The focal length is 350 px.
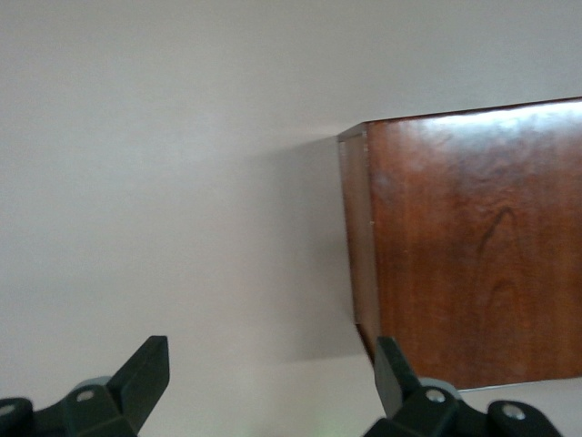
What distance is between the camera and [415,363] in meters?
0.440

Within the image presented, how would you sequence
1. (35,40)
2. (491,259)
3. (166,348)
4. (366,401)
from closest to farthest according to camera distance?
(166,348)
(491,259)
(35,40)
(366,401)

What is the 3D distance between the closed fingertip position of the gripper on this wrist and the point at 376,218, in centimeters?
27.5

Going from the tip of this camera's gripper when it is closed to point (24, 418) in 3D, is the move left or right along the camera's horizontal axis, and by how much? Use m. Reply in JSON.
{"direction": "left", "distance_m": 0.063}

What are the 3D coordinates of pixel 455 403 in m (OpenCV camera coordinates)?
(0.047, 0.053, 0.102)

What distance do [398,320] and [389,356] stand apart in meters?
0.321

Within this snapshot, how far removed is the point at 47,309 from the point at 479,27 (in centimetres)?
89.9

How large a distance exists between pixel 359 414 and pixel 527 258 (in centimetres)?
45.5

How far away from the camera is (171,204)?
0.615 m

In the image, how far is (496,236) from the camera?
1.357ft

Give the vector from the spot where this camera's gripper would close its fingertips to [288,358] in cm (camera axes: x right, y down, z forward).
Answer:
(0.1, 19.5, 50.2)

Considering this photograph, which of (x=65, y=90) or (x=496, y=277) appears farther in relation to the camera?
(x=65, y=90)

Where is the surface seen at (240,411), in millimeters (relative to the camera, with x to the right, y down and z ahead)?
(-104, 368, 684)

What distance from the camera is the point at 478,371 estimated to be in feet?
1.450

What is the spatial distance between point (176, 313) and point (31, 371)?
0.305 m

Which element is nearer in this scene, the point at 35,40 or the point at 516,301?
the point at 516,301

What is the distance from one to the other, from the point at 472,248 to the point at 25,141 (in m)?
0.711

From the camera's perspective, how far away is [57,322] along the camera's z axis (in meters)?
0.647

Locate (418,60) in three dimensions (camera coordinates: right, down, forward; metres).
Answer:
(0.207, -0.268, 0.580)

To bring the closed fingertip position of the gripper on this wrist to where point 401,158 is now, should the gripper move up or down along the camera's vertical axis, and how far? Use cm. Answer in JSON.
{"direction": "up", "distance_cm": 13.4}

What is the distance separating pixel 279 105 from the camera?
59.0 centimetres

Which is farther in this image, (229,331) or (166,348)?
(229,331)

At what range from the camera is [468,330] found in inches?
17.05

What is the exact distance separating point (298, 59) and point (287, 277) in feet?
1.222

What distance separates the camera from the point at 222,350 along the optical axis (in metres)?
0.661

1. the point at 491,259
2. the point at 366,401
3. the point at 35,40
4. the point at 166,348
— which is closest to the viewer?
the point at 166,348

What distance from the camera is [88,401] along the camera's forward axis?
0.331 feet
